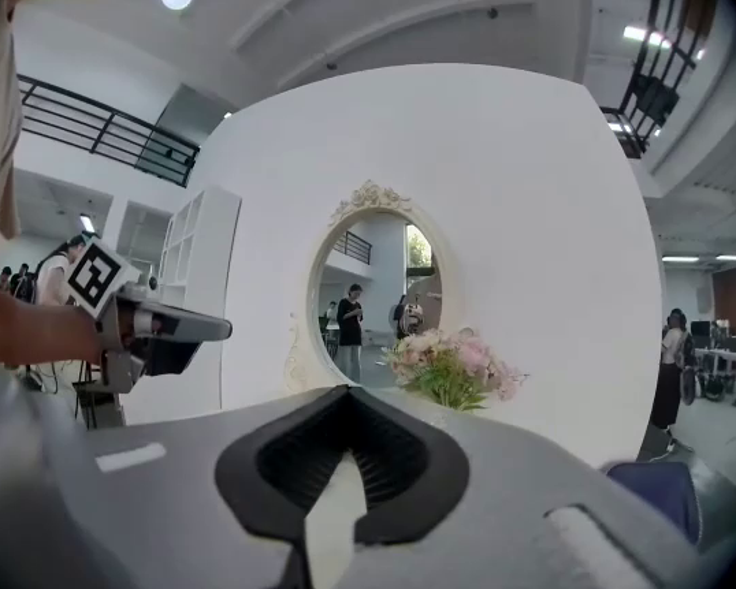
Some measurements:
Operator: Is point column 539, row 269 more distant from the camera than 0.3 metres? Return JSON.
Robot: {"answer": true}
Operator: Checking: how far is point column 385, row 148 from point column 472, row 183 in metres? No need to be exact. Return JSON.
Robot: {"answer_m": 0.34}
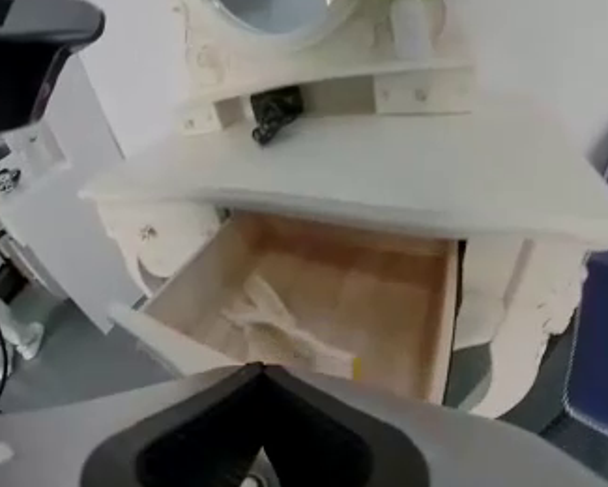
Operator: Is point column 479, row 265 more distant from the camera than 0.2 metres? Return JSON.
Robot: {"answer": true}
Operator: Checking: how far is point column 287, row 263 from point column 94, row 126 in metres? No need to be exact. Return JSON.
Robot: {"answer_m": 1.18}
